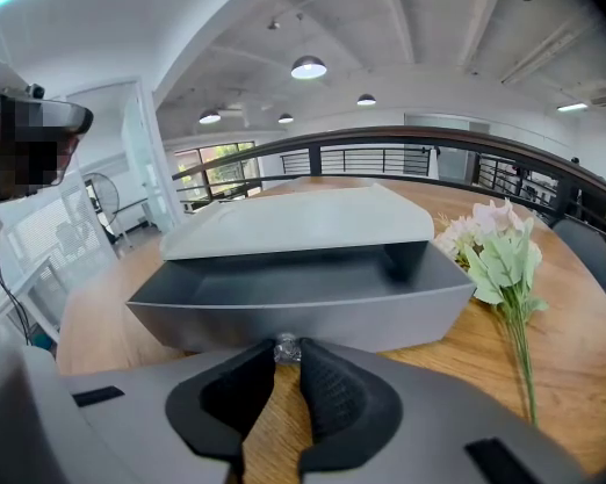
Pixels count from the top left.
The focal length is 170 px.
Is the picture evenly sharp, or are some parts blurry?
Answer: The middle of the picture is fairly clear, but some parts near the edges look blurry.
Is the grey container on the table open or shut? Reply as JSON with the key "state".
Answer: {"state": "open"}
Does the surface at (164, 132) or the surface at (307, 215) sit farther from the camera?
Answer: the surface at (164, 132)
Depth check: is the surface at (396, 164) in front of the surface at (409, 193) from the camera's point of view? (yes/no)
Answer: no
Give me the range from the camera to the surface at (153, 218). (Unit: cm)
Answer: roughly 292.8 centimeters
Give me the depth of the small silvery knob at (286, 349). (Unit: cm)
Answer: roughly 9.6 centimeters
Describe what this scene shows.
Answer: A grey box with a pale lid sits on a wooden table, with a small bunch of artificial-looking flowers lying to its right. Dark gripper fingers reach in from the bottom of the view. Behind the table are a dark railing, hanging lamps and a bright room with white walls.
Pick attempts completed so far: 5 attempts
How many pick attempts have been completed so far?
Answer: So far, 5 pick attempts have been completed.
